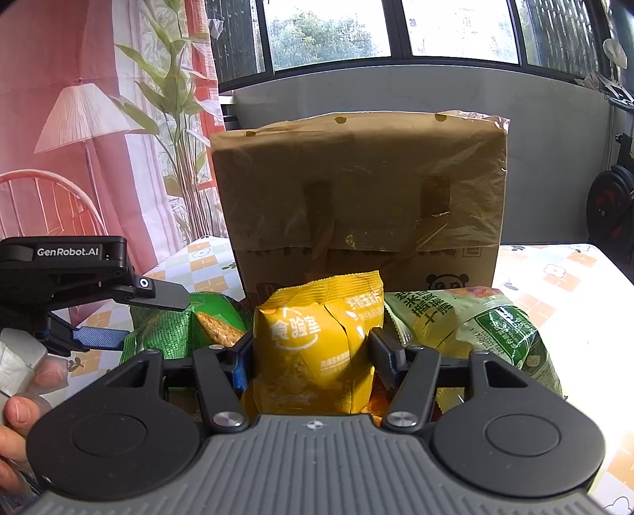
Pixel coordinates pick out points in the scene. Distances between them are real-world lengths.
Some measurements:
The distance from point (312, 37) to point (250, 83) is 438 mm.
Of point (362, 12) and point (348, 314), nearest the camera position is point (348, 314).
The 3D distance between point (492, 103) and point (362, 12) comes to 839 mm.
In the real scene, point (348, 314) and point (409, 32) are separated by 1689 mm, point to point.
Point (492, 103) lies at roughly 1129 mm from the camera.
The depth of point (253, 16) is 1265 mm.
